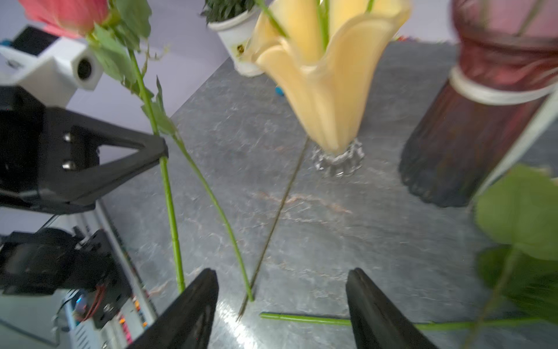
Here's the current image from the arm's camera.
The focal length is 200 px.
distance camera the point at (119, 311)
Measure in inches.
From the lens, the point at (119, 311) is about 13.6 in away.
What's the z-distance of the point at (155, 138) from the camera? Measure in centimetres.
The camera is separated from the point at (155, 138) by 18.1 cm.
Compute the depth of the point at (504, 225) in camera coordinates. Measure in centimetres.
From the viewpoint of this photo, the point at (504, 225) is 21.7 cm away.
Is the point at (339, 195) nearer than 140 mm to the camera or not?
No.
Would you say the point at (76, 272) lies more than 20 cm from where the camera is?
Yes.
